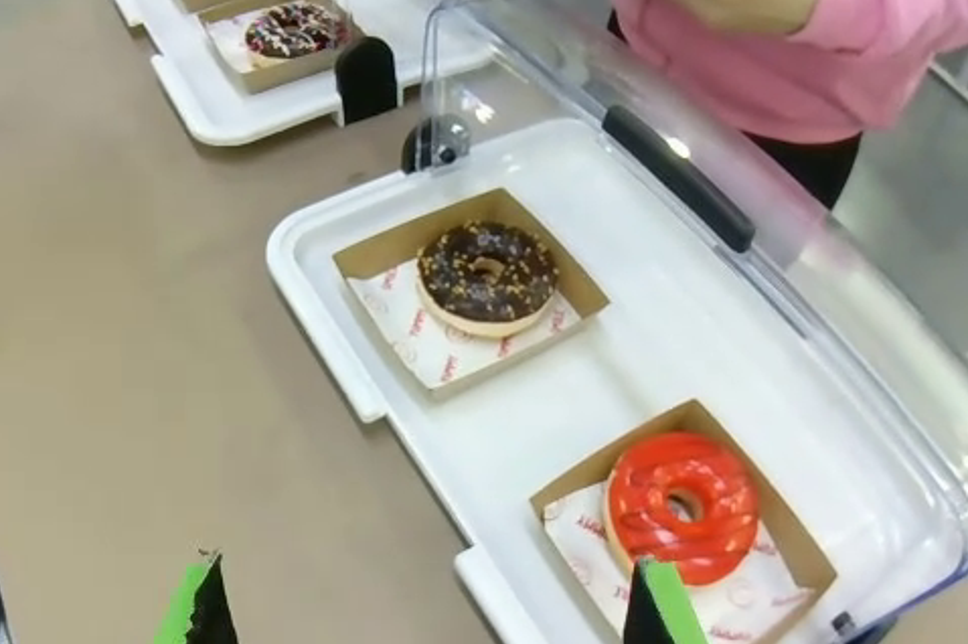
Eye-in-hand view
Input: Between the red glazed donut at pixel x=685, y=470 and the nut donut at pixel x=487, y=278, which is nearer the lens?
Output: the red glazed donut
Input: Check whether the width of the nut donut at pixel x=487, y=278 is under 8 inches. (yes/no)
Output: yes
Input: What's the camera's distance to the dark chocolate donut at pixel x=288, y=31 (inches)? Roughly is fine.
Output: 25 inches
